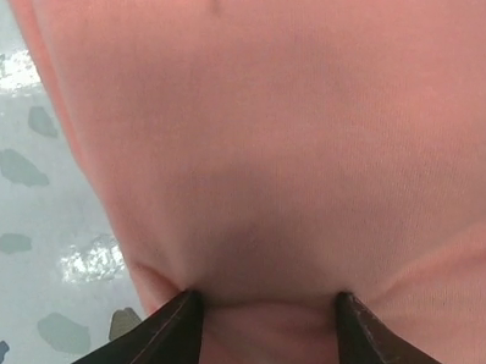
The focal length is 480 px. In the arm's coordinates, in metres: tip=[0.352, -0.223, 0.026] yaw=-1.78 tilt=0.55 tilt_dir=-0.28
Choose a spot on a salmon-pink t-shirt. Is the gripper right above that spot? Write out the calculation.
Salmon-pink t-shirt: pixel (359, 110)
Where the gripper would land: (267, 294)
Gap right in the image: about 0.026 m
Gap up in the image: about 0.059 m
Image right, in the arm's axes = (cos(yaw), sin(yaw)) = (cos(-1.78), sin(-1.78)) = (-0.208, -0.978)
Image up, in the arm's axes = (-sin(yaw), cos(yaw)) = (0.978, -0.208)
Move = gap right * image right + gap up * image up = 0.026 * (-0.208, -0.978) + 0.059 * (0.978, -0.208) = (0.052, -0.038) m
New position = tip + move = (0.352, -0.223) + (0.052, -0.038) = (0.404, -0.261) m
Distance to move = sqrt(0.052^2 + (-0.038)^2) = 0.064 m
Lined up (within 0.02 m)? 0.064 >= 0.02, so no
